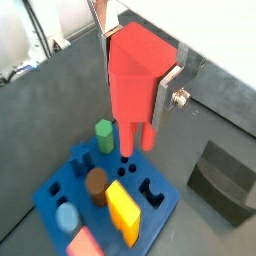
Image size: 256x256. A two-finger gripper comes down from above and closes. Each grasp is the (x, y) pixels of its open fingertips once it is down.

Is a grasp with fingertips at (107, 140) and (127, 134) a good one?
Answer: No

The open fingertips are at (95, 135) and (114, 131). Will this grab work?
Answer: Yes

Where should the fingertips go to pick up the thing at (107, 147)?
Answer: [[93, 142], [117, 136]]

